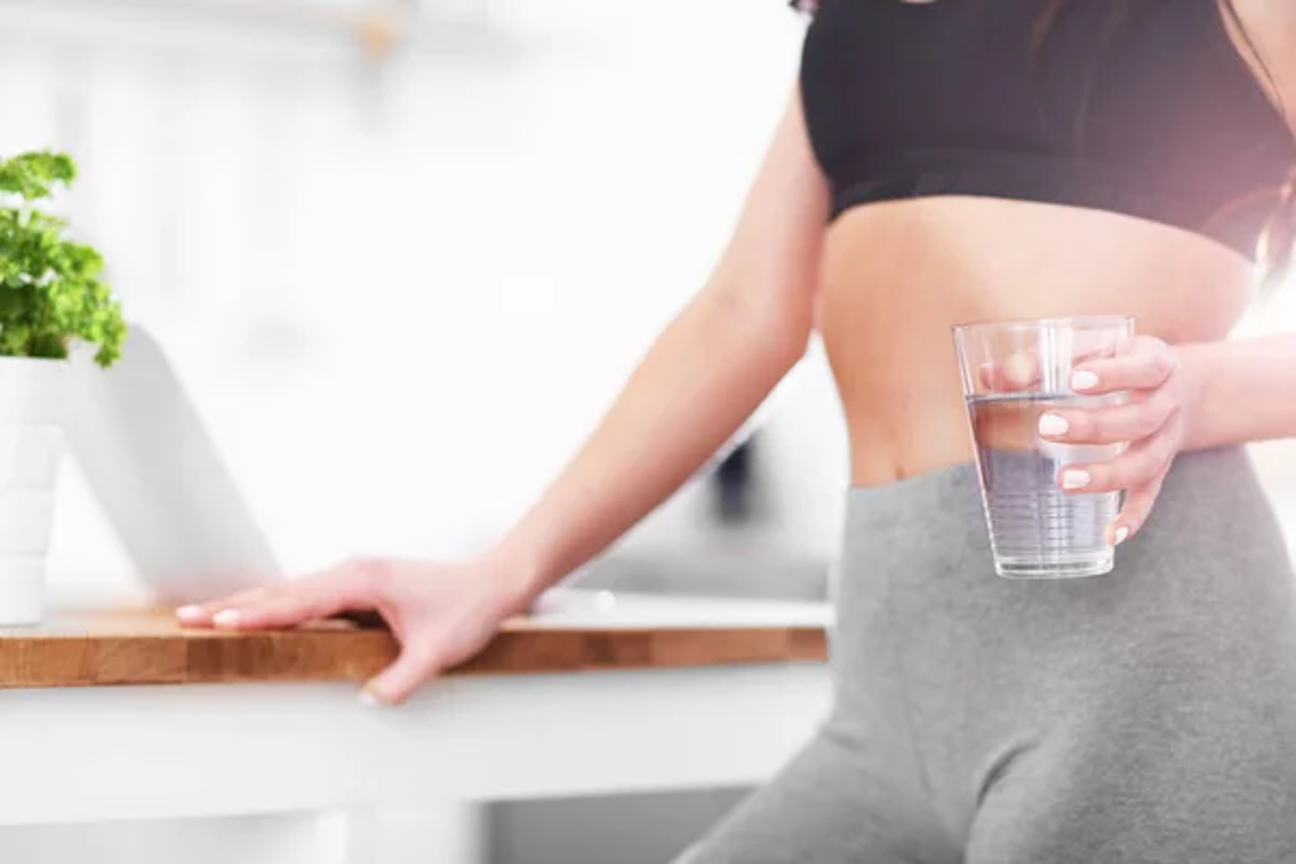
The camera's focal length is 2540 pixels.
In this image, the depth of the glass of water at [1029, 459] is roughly 1.323m.
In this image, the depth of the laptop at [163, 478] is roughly 1.826m.
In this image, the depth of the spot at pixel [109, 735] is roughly 1.567m.
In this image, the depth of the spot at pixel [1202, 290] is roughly 1.488m.
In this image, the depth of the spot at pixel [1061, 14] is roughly 1.506m.
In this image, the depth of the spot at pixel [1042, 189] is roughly 1.498m.
